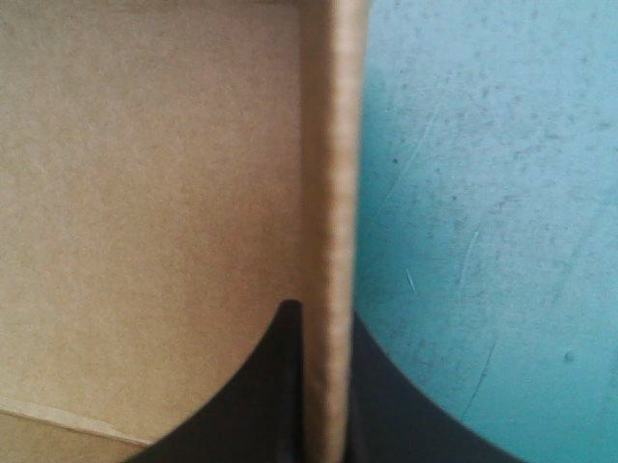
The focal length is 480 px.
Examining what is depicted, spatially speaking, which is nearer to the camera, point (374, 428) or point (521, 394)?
point (374, 428)

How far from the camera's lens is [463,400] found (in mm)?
222

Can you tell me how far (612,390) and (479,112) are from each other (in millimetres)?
136

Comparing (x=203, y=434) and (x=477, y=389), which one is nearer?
(x=203, y=434)

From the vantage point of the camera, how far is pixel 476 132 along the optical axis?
0.212 metres

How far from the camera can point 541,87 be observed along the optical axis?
0.207 metres

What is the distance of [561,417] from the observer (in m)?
0.216

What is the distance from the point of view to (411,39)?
214mm

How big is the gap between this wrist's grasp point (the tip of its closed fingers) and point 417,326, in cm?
11.4

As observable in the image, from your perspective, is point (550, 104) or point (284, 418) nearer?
point (284, 418)

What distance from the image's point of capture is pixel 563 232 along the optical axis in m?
0.210

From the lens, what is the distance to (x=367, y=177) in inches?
8.72

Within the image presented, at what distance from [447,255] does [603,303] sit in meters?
0.068

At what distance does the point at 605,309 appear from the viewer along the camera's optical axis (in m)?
0.209

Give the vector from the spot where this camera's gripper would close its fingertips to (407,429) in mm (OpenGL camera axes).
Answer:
(13, 1, 55)

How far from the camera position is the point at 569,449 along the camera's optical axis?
0.709 feet

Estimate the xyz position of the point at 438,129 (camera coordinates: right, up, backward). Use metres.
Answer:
(0.059, 0.036, -0.215)

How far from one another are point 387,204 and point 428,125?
0.040 m

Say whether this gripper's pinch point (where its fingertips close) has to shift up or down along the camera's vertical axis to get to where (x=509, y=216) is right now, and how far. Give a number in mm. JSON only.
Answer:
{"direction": "up", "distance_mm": 29}

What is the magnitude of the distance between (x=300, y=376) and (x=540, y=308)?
16.3 centimetres

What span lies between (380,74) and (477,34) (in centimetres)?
4.4

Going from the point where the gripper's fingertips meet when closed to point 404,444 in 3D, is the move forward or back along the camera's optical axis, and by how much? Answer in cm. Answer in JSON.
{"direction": "back", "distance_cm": 5.9}

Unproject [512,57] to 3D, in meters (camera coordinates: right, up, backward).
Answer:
(0.088, 0.066, -0.208)

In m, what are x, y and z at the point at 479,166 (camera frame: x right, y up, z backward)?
(0.076, 0.019, -0.213)
